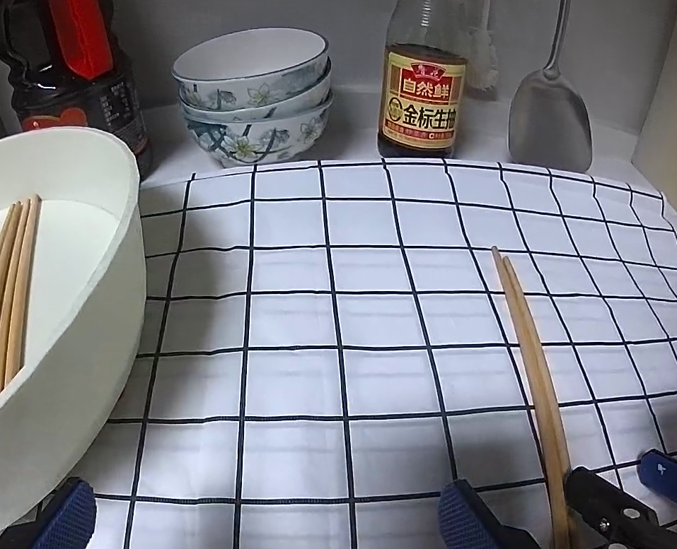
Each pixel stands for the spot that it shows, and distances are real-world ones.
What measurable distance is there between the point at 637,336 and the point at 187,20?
427mm

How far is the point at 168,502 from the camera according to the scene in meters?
0.151

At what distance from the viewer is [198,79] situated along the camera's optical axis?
261 millimetres

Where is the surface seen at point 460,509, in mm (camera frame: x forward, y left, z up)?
(92, -32, -55)

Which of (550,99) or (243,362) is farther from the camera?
(550,99)

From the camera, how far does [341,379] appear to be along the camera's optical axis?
20.3 centimetres

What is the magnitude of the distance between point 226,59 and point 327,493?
1.033 feet

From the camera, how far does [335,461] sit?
17.3 centimetres

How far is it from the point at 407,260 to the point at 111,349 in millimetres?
180

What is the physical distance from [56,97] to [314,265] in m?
0.223

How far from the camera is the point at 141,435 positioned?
172mm

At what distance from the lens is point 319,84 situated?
289mm

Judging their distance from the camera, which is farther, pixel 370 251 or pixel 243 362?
pixel 370 251

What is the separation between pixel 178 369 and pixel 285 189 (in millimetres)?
147

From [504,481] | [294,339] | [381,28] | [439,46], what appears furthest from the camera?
[381,28]

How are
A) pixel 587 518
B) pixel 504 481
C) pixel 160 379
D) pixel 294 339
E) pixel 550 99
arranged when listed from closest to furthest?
pixel 587 518, pixel 504 481, pixel 160 379, pixel 294 339, pixel 550 99

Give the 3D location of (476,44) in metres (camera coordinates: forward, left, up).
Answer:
(0.359, -0.137, 0.223)

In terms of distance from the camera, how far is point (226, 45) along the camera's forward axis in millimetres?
319

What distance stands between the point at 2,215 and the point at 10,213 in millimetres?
13

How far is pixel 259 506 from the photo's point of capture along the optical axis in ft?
0.509

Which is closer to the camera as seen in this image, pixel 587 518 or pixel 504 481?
pixel 587 518

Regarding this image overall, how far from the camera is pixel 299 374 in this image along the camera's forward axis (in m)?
0.204

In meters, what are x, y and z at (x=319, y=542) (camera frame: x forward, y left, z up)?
(0.146, 0.005, -0.103)
